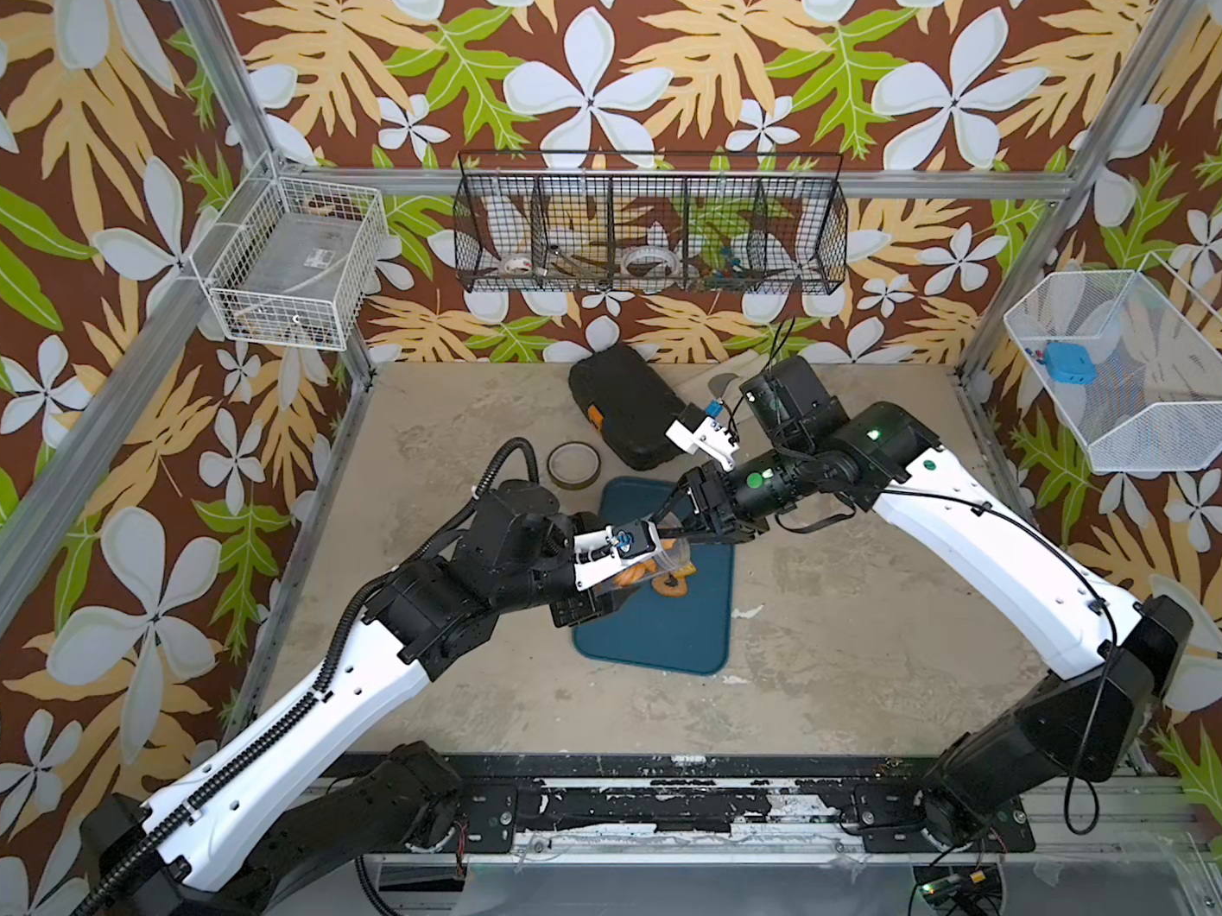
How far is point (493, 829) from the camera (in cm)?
74.7
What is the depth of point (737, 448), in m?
0.656
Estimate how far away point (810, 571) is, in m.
0.969
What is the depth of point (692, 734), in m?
0.824
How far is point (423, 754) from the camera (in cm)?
68.6
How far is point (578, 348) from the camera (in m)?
1.242
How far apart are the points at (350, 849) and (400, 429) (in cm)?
71.1
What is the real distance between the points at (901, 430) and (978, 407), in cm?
85.3
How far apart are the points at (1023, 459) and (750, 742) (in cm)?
70.4
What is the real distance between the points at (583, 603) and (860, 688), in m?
0.463
